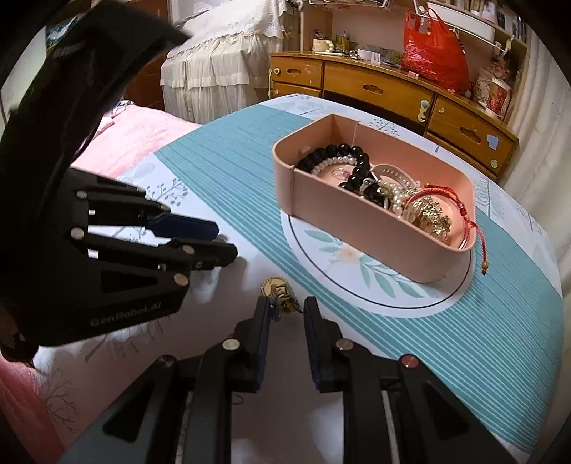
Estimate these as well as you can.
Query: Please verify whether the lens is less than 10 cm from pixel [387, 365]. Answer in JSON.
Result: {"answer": true}
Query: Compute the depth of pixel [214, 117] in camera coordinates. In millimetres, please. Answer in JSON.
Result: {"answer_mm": 1312}
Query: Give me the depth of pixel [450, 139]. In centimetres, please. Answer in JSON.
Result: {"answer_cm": 56.4}
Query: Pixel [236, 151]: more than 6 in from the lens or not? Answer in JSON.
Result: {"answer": true}
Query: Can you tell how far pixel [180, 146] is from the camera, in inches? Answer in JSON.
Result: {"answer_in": 11.2}
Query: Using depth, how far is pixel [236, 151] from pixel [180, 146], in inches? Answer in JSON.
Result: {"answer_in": 4.2}
